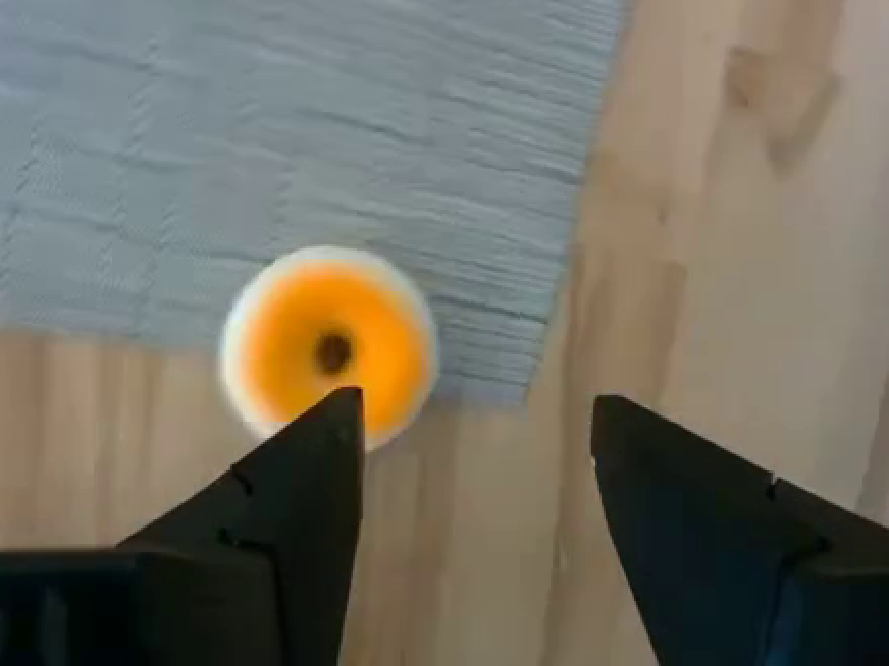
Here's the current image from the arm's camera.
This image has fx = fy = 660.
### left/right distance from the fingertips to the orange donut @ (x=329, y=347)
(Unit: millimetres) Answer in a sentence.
The TCP must translate sideways to align with the orange donut @ (x=329, y=347), by 35 millimetres left.

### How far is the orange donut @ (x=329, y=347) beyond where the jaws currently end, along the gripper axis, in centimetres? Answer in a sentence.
Along the gripper's pointing direction, the orange donut @ (x=329, y=347) lies ahead of the fingertips by 5.8 centimetres.

